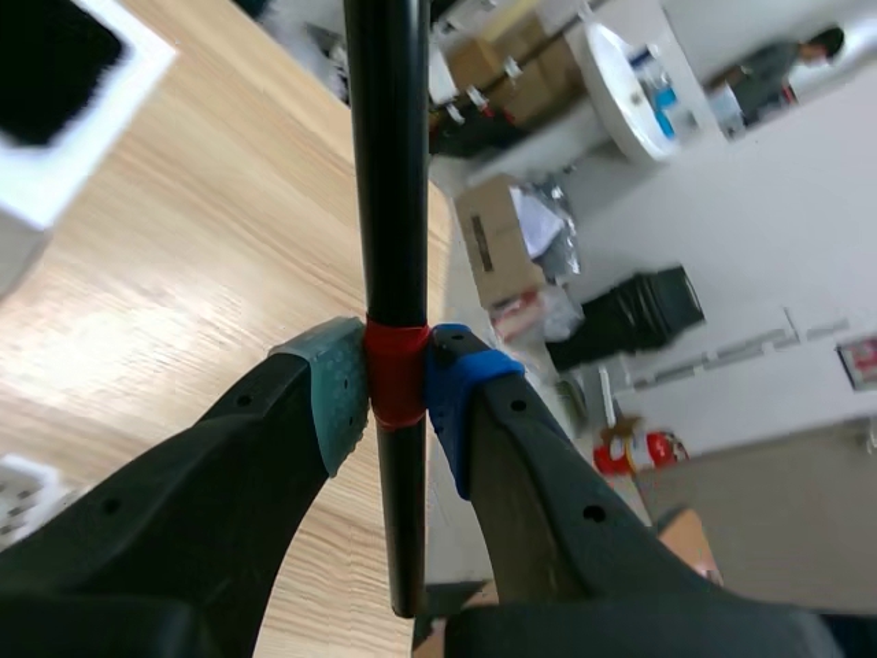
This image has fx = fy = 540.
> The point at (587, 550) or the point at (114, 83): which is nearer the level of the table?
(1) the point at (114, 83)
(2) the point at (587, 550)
(1)
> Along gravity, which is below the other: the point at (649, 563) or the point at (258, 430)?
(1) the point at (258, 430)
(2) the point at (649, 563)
(1)
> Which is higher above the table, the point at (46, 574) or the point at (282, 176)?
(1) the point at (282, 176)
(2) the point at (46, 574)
(2)
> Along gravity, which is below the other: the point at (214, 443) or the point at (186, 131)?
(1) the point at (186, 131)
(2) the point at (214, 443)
(1)
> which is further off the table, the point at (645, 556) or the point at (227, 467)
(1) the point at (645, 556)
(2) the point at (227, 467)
(1)
